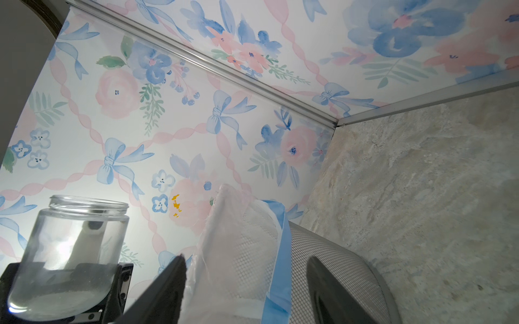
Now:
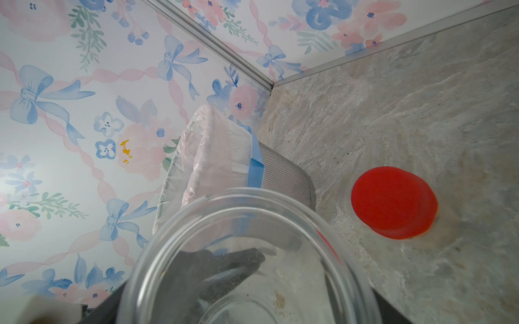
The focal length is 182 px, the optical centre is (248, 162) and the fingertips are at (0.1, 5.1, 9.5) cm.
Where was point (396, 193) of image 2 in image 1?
out of view
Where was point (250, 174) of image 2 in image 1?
[265, 320]
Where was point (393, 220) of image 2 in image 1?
out of view
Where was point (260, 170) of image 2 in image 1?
[281, 318]
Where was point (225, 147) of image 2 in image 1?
[229, 271]
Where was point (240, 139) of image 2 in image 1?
[260, 248]
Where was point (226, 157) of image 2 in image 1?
[226, 291]
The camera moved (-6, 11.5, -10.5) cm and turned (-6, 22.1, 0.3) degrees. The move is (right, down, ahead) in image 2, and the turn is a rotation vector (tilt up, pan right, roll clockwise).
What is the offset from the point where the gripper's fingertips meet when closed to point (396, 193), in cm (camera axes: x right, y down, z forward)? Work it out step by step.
In image 1: out of view, so can't triangulate
Estimated depth ≈ 18.5 cm
Right of the camera ≈ 15.2 cm
Down from the camera ≈ 3.0 cm
Offset = (right, down, depth) - fingertips = (15.2, 3.0, 18.5) - (0.1, 5.1, 9.5) = (15.1, -2.1, 9.0) cm
Is that point where the fingertips would close? no
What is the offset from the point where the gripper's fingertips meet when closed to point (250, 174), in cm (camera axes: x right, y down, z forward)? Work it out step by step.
In image 1: (265, 320)
Lens distortion: small
Corrected for the turn = (265, 320) rotated by (6, -22.1, -0.3) degrees = (195, 294)
Disparity in y = 294 - 174 = 120 px
Pixels from centre = 294 - 162 = 132 px
Depth = (focal length * move down - pixels from centre * move ahead) / disparity = (182 * 11.5 - 132 * (-10.5)) / 120 = (2093 - (-1386)) / 120 = 3479 / 120 = 29.0 cm
Right of the camera = (x - centre x) * depth / focal length = (250 - 248) * 29.0 / 182 = 0.3 cm
Down from the camera = (y - centre y) * depth / focal length = (174 - 162) * 29.0 / 182 = 1.9 cm
Offset = (right, down, depth) - fingertips = (0.3, 1.9, 29.0) - (0.1, 5.1, 9.5) = (0.2, -3.2, 19.5) cm
Is that point where the fingertips would close? no
